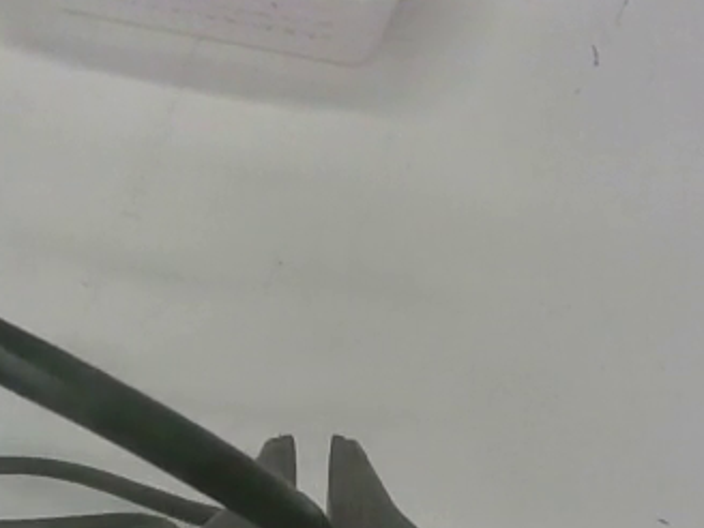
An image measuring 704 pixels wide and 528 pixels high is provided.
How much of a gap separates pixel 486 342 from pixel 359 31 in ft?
0.53

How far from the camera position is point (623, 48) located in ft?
1.52

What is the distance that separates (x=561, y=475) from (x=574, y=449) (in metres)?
0.01

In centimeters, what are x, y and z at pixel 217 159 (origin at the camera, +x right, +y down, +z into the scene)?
(-7.1, -5.4, 44.7)

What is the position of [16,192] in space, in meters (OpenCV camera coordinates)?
(-0.179, -0.038, 0.445)

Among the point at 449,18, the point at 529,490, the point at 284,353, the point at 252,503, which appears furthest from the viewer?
the point at 449,18

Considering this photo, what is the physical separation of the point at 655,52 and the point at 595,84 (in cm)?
3.8

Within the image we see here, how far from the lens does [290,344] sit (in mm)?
401

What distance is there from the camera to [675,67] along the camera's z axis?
0.46 meters

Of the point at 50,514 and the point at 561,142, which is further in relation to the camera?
the point at 561,142

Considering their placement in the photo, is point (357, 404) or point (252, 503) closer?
point (252, 503)

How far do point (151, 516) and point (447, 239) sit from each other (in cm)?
19.5

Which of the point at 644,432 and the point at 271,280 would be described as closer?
the point at 644,432

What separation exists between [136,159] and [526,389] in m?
0.23

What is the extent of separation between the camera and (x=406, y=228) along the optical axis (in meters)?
0.42

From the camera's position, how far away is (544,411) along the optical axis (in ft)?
1.25

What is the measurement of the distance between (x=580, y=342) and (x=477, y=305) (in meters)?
0.05

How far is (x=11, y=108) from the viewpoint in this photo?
468mm

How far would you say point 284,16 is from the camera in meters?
0.42

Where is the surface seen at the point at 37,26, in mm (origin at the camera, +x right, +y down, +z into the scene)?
(-181, -135, 492)

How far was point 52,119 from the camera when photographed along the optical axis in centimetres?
46.4

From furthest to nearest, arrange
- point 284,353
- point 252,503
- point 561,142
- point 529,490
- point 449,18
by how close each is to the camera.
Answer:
point 449,18, point 561,142, point 284,353, point 529,490, point 252,503

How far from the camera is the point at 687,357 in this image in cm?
39.0
